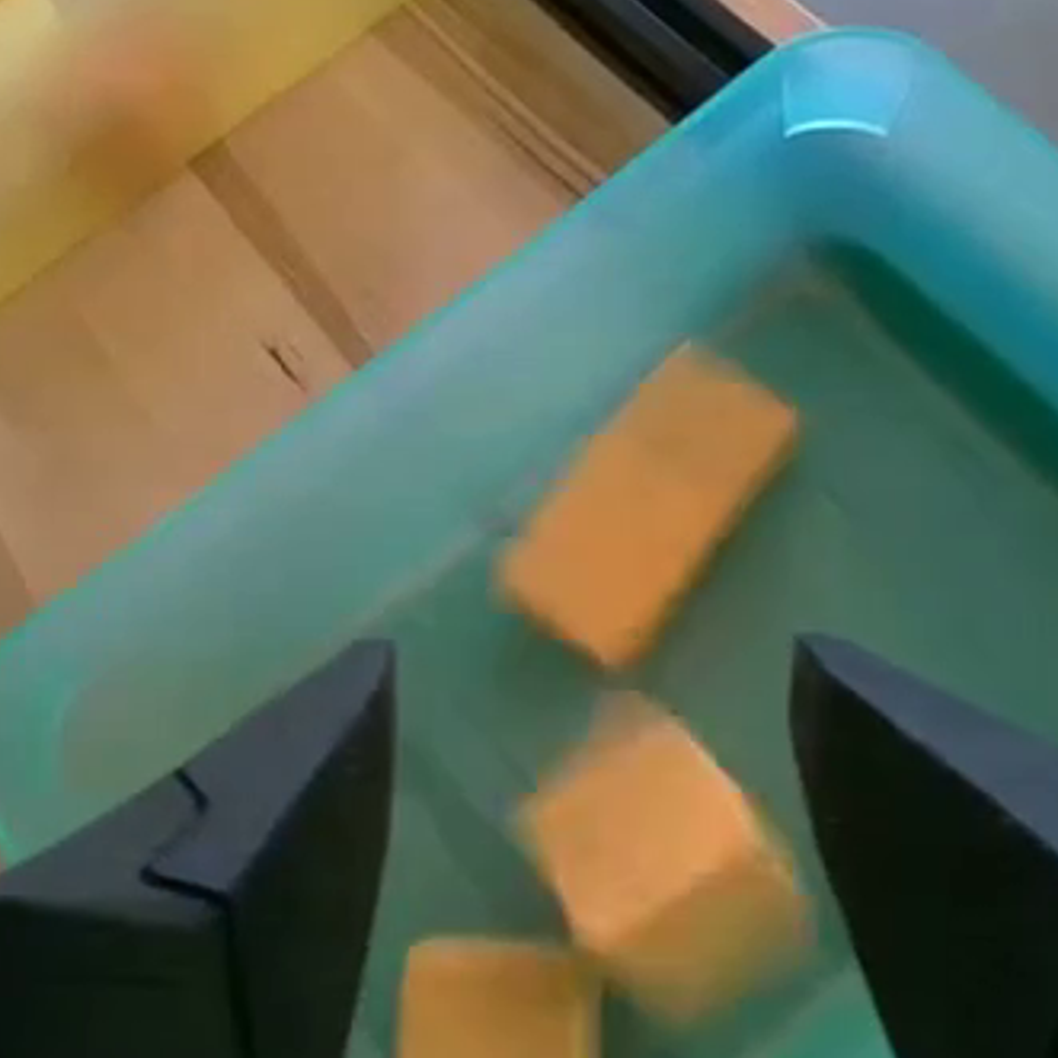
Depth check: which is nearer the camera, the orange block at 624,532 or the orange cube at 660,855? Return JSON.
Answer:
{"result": "orange cube"}
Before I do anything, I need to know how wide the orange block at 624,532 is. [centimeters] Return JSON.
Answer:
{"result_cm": 3.2}
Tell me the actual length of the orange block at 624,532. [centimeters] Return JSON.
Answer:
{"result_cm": 6.4}
